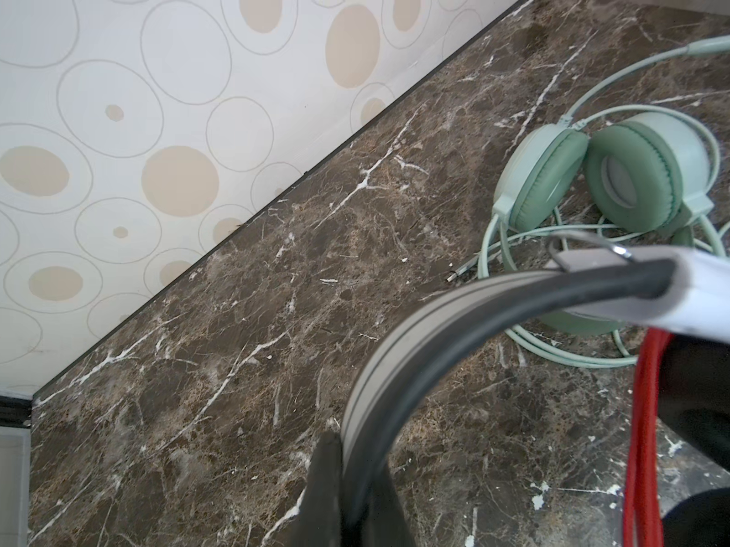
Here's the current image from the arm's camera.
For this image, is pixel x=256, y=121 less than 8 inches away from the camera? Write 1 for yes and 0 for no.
0
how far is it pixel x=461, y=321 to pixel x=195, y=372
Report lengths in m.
roughly 0.427 metres
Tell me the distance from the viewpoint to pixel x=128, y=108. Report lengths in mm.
roughly 360 millimetres
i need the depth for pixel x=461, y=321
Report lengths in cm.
roughly 7.1 centimetres
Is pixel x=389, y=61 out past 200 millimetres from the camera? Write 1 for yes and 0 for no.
1
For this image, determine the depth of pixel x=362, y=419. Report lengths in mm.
roughly 70 millimetres
